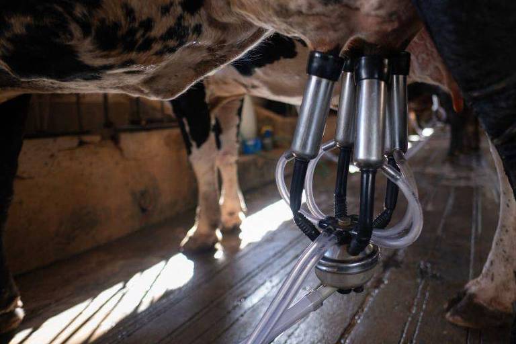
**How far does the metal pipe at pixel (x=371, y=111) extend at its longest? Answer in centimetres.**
15.7 centimeters

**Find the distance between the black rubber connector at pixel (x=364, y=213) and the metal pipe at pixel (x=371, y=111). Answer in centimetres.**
14.5 centimeters

